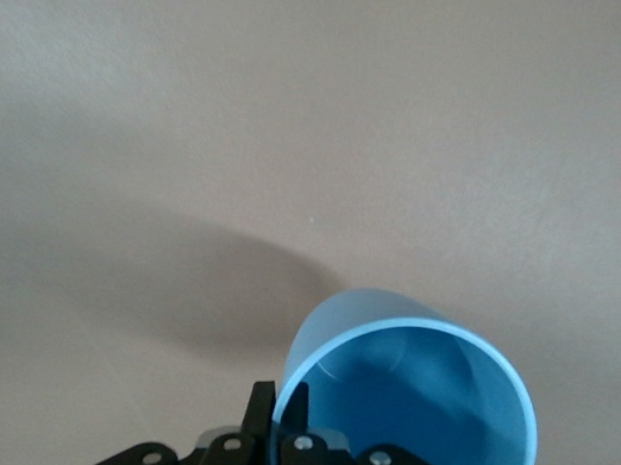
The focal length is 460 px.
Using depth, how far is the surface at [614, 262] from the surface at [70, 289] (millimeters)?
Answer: My estimate is 326 millimeters.
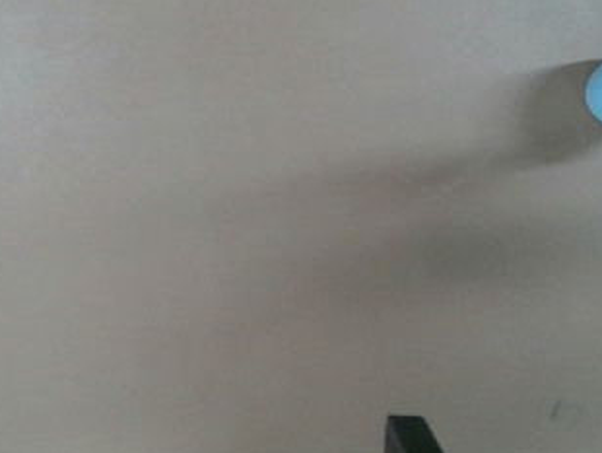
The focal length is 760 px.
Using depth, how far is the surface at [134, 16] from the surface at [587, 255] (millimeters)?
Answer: My estimate is 430 millimeters.
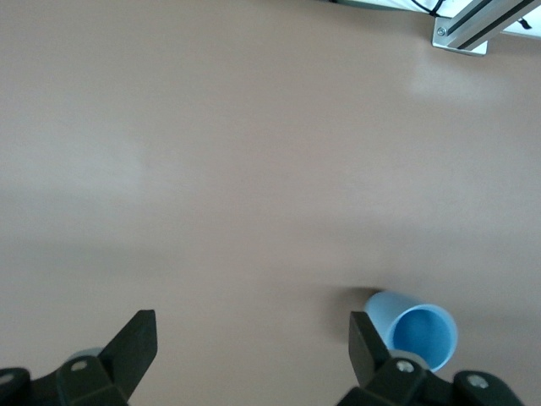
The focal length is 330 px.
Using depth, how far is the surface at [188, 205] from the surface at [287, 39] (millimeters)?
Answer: My estimate is 259 millimeters.
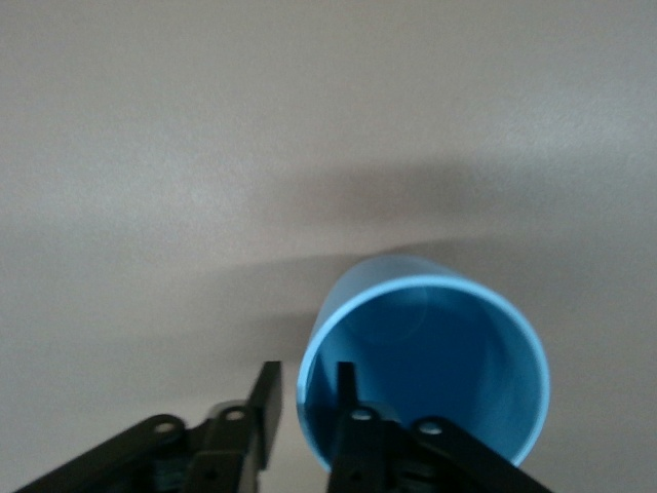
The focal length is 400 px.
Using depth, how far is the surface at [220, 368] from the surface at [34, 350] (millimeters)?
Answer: My estimate is 105 millimeters.
